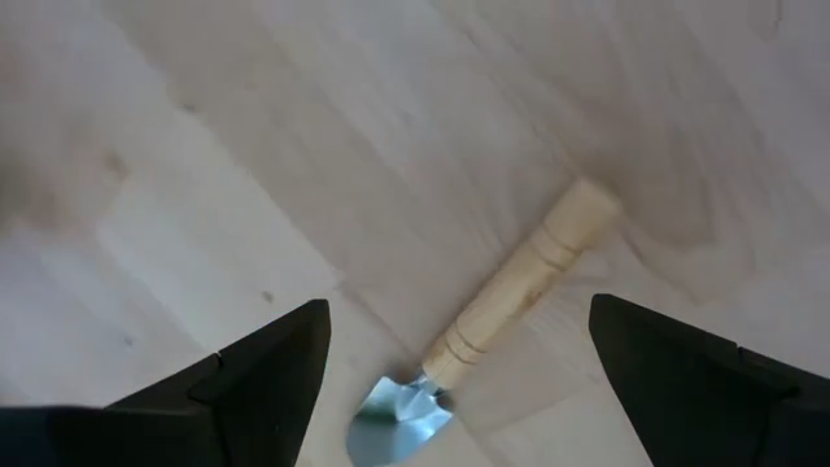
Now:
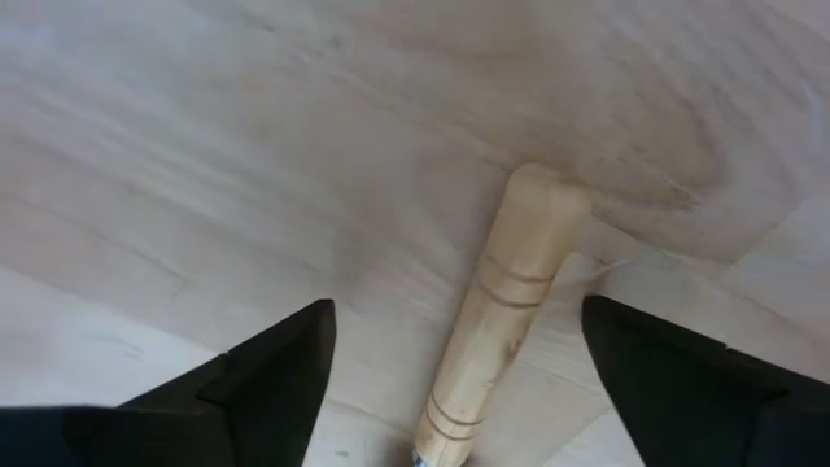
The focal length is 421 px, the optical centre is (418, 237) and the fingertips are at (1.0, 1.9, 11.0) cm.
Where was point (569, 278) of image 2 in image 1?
[586, 272]
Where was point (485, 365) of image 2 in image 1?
[509, 303]
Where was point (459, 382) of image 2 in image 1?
[485, 311]
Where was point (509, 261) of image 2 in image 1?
[557, 232]
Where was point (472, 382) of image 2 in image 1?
[494, 314]
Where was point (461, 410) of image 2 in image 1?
[474, 335]
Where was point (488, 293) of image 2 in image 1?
[533, 249]
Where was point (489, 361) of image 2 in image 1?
[513, 301]
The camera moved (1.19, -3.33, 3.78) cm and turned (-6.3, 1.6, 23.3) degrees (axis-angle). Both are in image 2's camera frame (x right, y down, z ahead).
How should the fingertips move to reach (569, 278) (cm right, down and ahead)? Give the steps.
Match in image 1: (586, 272)
Lens distortion: small
Corrected for the turn = (586, 272) rotated by (6.3, -1.6, -23.3) degrees = (565, 160)
Disparity in y = 160 - 278 = -118 px
Pixels from centre = 160 - 237 = -77 px
Depth = (focal length × move down - pixels from centre × move ahead) / disparity = (421 × (-3.33) - (-77) × 3.78) / (-118) = (-1401.93 - (-291.06)) / (-118) = -1110.87 / (-118) = 9.4 cm
Right of the camera = (x - centre x) × depth / focal length = (569 - 418) × 9.4 / 421 = 3.4 cm
Down from the camera = (y - centre y) × depth / focal length = (278 - 237) × 9.4 / 421 = 0.9 cm
From the fingertips = (right, down, depth) - fingertips = (3.4, 0.9, 9.4) - (1.0, 1.9, 11.0) = (2.4, -1.0, -1.6) cm
If I closed now, would that point be between the fingertips? maybe
